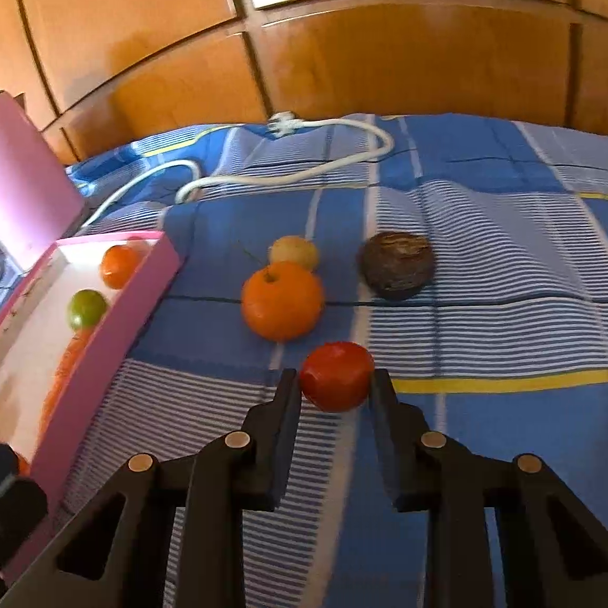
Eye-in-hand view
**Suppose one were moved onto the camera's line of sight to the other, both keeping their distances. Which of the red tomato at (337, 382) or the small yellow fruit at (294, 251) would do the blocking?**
the red tomato

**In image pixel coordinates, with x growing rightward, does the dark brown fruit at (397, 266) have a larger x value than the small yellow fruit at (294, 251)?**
yes

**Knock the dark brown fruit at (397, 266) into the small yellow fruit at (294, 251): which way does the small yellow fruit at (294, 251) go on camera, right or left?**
left

